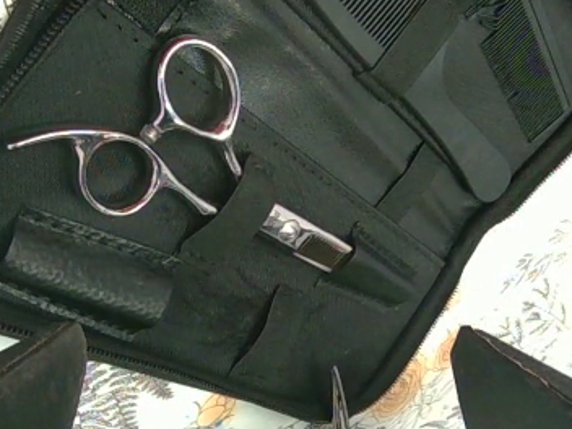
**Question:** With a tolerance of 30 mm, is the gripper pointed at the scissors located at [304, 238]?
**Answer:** no

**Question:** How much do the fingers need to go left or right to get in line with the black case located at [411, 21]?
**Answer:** right: 45 mm

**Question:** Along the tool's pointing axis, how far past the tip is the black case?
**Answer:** about 112 mm

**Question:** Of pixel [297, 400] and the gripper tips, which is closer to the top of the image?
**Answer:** the gripper tips

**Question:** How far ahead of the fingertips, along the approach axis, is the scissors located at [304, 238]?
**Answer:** about 72 mm

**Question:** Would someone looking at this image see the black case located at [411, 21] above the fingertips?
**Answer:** yes

